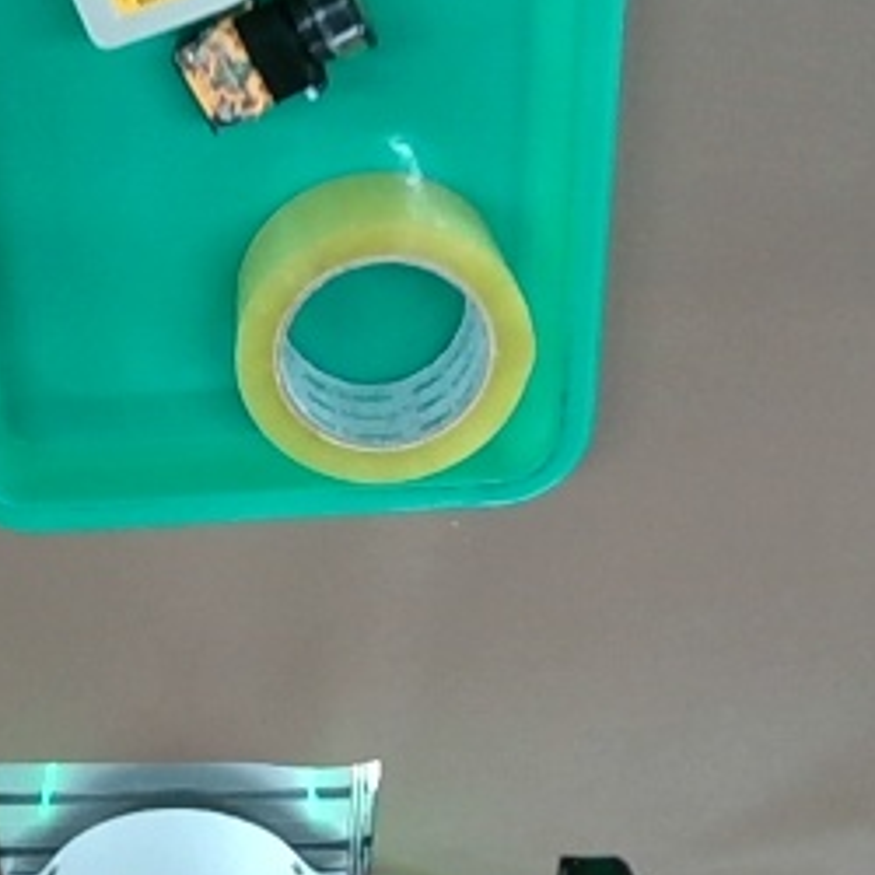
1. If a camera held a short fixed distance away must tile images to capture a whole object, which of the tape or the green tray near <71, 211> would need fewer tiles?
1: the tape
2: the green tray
1
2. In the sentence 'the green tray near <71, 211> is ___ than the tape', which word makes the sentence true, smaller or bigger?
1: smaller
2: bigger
2
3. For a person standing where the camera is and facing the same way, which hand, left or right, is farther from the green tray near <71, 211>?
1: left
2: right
2
